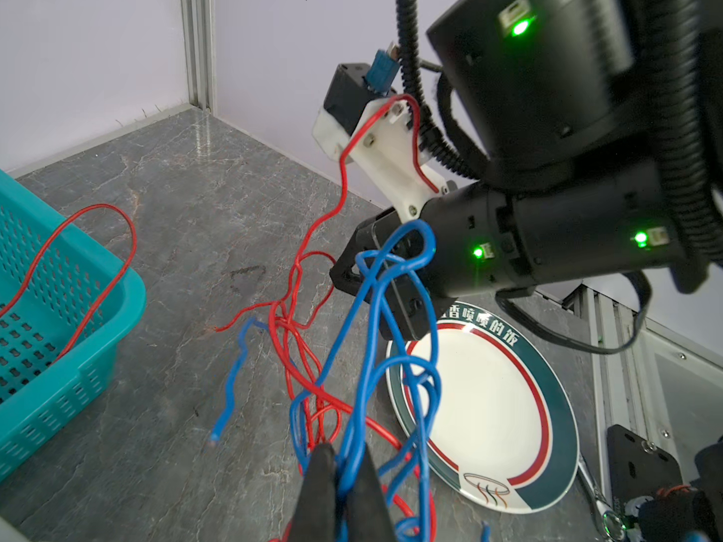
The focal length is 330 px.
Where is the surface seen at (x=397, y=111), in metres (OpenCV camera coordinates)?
(0.019, -0.082, 0.187)

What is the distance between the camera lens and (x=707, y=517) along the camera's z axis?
0.905 feet

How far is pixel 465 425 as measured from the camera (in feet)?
1.099

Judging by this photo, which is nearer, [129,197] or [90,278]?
[90,278]

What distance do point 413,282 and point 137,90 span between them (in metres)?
0.571

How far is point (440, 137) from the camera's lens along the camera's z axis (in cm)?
17.8

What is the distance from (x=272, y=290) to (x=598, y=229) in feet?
1.008

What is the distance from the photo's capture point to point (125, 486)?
0.227 meters

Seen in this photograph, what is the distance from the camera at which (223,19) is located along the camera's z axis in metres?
0.527

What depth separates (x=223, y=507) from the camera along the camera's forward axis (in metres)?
0.238

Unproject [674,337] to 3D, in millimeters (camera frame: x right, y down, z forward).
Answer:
(458, 92, 535)

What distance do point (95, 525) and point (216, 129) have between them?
512mm

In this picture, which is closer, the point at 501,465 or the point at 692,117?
the point at 692,117

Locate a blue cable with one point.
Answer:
(371,351)

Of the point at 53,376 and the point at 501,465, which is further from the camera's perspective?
the point at 501,465

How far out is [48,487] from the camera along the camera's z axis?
21.3cm

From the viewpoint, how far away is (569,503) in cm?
32.4

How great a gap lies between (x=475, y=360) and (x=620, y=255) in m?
0.273
